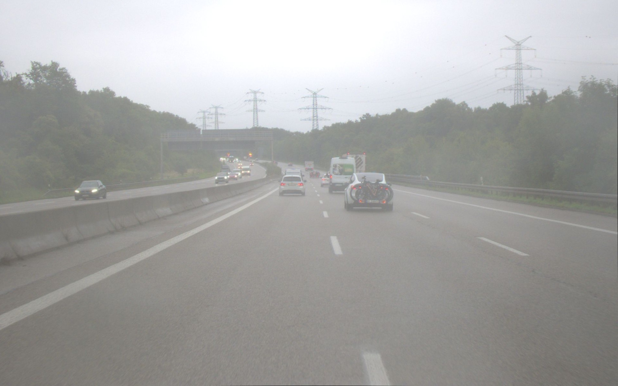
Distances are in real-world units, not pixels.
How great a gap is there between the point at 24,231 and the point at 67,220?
129 inches

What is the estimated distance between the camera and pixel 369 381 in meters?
8.20

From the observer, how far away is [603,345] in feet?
33.3

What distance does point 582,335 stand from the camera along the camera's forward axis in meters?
10.6

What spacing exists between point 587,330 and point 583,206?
37.8 metres

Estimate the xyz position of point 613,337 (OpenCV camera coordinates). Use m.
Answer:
(2.94, 1.41, 10.56)

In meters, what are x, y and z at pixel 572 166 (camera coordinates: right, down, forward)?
(16.03, -1.34, 66.63)

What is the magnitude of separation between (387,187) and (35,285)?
29.2 m

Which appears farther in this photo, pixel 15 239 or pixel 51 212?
pixel 51 212

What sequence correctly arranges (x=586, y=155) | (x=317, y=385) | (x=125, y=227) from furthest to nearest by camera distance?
(x=586, y=155) → (x=125, y=227) → (x=317, y=385)

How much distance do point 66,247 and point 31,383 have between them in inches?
556

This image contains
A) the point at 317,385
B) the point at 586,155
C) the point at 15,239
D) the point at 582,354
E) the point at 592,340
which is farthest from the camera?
the point at 586,155

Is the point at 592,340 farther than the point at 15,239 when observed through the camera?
No

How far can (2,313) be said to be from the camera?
474 inches

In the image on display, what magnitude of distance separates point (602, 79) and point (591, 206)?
60.1 ft

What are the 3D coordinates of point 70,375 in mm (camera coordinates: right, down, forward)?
(-1816, 1423, 8464)

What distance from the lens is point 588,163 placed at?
206ft

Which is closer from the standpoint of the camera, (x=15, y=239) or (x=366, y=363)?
(x=366, y=363)

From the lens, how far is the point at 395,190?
4310cm

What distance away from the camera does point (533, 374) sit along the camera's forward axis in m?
8.58

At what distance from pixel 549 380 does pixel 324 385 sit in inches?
66.2

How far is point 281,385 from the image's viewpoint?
26.4 feet

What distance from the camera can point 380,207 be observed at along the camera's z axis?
141 feet
